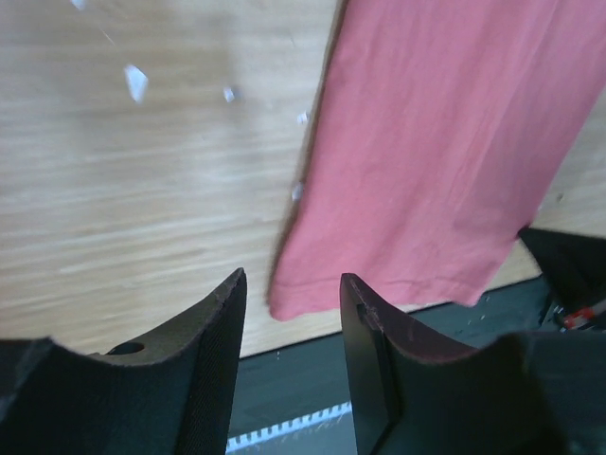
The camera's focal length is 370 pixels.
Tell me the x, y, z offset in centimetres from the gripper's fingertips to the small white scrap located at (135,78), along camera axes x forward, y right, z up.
4.0, -8.3, 9.6
